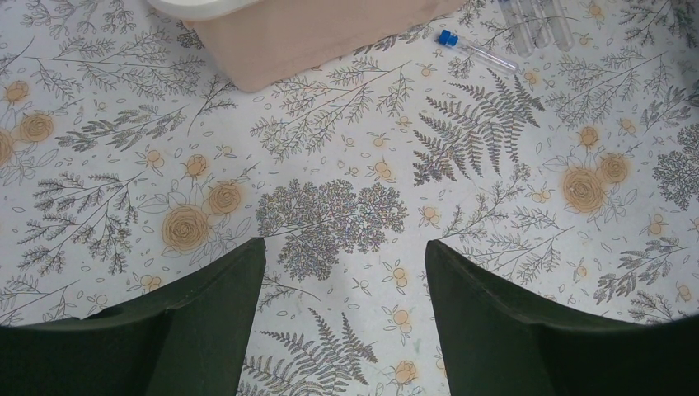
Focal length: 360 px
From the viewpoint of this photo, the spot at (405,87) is 343 mm away.
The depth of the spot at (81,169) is 304 mm.
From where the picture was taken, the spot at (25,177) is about 299 mm away.
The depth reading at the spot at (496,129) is 342 mm.
